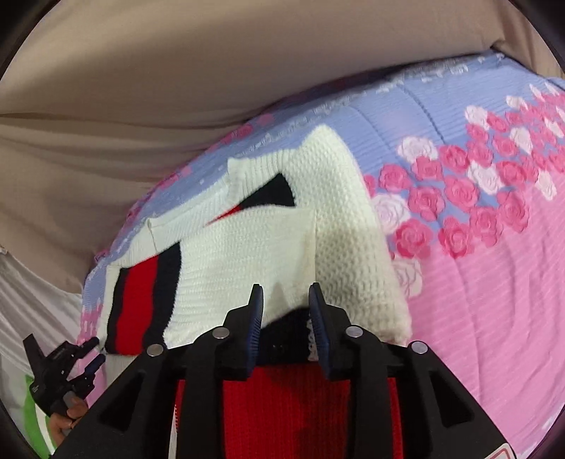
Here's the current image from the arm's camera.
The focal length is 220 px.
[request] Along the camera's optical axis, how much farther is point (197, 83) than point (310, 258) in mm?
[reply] 73
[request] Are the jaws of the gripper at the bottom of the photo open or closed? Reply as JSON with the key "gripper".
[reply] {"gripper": "open"}
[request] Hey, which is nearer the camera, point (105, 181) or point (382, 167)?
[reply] point (382, 167)
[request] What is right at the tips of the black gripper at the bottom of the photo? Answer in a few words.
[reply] A folded knit garment
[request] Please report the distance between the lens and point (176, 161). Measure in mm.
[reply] 417
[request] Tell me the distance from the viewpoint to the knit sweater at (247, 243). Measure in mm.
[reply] 203
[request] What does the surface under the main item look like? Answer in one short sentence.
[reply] It is a blue and pink fabric with a pattern of pink and white roses.
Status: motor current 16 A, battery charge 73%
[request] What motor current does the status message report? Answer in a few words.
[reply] 16 A
